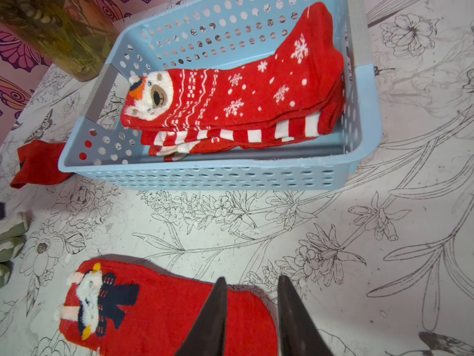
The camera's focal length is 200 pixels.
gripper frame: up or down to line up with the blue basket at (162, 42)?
Up.
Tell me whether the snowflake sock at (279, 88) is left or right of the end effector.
Right.
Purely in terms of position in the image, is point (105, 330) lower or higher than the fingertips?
Lower.
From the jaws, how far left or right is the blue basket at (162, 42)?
Left 132 mm.
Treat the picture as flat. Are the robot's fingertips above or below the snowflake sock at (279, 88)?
Below.
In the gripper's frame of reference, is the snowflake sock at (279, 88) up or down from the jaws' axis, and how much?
Up 72 mm.
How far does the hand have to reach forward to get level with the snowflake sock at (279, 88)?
129 mm.
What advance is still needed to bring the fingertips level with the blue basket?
276 mm.
